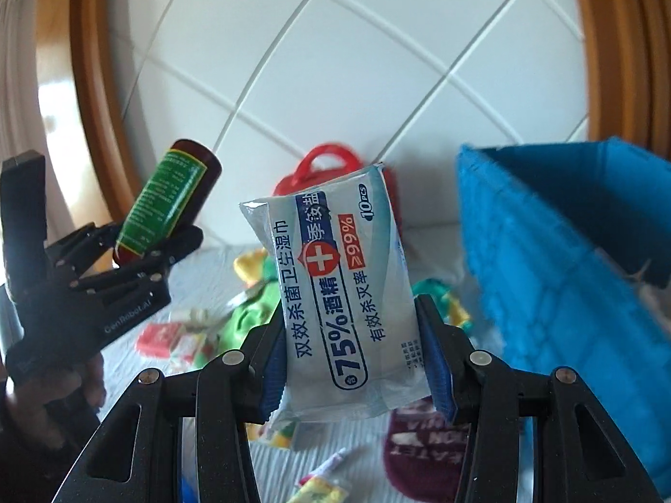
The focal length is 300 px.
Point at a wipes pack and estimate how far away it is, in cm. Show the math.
Location: (339, 294)
Edge pixels: (282, 308), (409, 284)
Span in the image = sqrt((409 - 282)^2 + (308 - 284)^2) = 129 px
True span: about 4.7 cm
Distance from the camera = focal length * true span / span in the image = 300 * 4.7 / 129 = 10.9 cm
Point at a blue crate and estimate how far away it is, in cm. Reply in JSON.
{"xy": [581, 279], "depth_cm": 17.6}
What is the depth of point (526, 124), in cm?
72.3
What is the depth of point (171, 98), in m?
0.735
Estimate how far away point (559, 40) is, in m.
0.590
